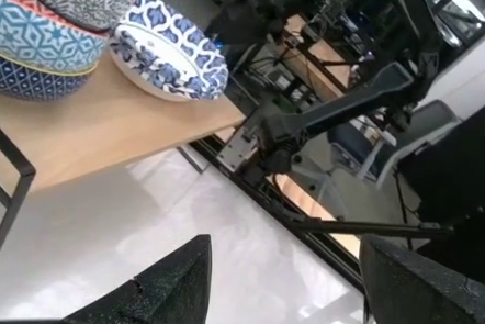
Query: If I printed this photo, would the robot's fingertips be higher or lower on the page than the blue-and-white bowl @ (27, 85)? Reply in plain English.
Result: In the photo, the robot's fingertips appear lower than the blue-and-white bowl @ (27, 85).
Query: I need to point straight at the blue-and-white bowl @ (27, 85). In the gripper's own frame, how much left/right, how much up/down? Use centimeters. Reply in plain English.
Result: The sideways and vertical offset from the gripper's axis to the blue-and-white bowl @ (27, 85) is 19.2 cm to the left and 3.8 cm up.
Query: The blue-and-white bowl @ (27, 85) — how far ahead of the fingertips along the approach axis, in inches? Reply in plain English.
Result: For the fingertips to be even with the blue-and-white bowl @ (27, 85), the arm must advance 7.7 in.
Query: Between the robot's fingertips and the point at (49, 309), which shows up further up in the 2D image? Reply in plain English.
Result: In the 2D image, the robot's fingertips appear further up.
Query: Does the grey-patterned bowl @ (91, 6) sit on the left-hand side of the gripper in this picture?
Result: Yes
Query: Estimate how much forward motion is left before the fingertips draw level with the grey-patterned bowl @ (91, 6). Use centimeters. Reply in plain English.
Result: Measured along the approach axis, the fingertips are short of the grey-patterned bowl @ (91, 6) by 19.4 cm.
